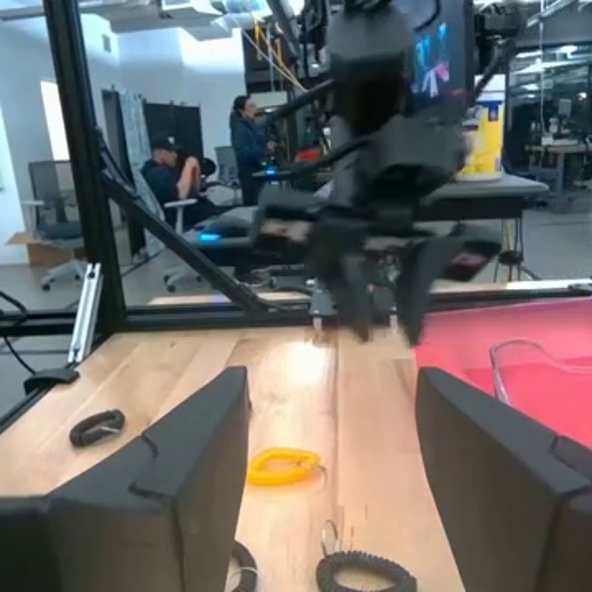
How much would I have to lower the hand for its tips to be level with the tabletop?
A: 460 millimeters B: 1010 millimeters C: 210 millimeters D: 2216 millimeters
C
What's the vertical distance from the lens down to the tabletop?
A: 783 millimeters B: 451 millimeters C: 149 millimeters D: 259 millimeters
D
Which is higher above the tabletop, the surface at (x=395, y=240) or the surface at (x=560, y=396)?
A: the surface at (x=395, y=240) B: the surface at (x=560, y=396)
A
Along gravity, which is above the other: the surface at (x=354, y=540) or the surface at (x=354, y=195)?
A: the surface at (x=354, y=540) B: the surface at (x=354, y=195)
B
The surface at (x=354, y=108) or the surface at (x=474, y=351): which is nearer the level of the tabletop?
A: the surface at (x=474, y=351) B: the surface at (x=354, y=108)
A
